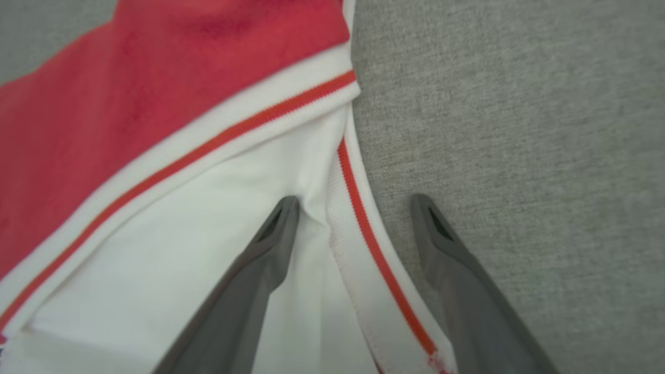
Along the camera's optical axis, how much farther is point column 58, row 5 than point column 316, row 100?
In this image, point column 58, row 5 is behind point column 316, row 100 by roughly 4.7 centimetres.

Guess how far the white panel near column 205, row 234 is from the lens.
The white panel near column 205, row 234 appears at a camera distance of 10.1 centimetres.

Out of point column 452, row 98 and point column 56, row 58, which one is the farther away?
Looking at point column 452, row 98 and point column 56, row 58, the one further back is point column 56, row 58.

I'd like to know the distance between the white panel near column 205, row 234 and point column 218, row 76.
distance from the white panel near column 205, row 234 to point column 218, row 76 is roughly 5.4 centimetres

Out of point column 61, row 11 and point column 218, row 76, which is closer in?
Comparing point column 61, row 11 and point column 218, row 76, the smaller distance from the camera belongs to point column 218, row 76.

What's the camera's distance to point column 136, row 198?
In this image, the depth of point column 136, row 198 is roughly 10.0 centimetres.

